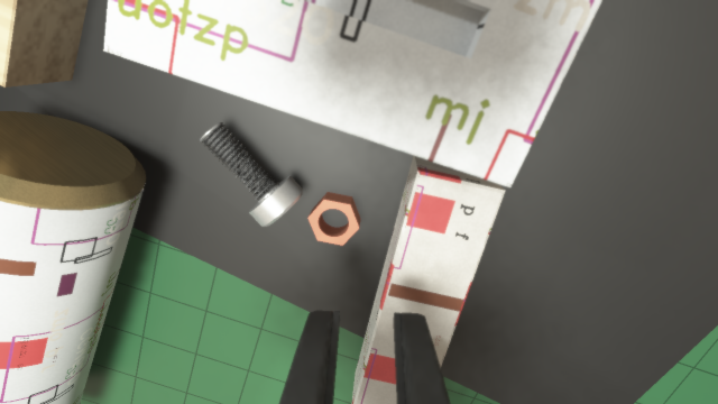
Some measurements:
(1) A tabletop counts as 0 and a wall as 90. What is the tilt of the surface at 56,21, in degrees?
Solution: 90°
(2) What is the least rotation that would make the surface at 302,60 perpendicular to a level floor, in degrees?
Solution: 90°
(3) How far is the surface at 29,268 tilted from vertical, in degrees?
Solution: 55°
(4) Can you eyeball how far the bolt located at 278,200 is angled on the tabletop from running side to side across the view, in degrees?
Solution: 50°
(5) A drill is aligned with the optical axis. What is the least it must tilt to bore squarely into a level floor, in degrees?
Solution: 21°
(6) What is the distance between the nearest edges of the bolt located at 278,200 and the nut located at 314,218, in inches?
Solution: 0.3 in
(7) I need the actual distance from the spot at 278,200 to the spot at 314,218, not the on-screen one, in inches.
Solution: 0.7 in
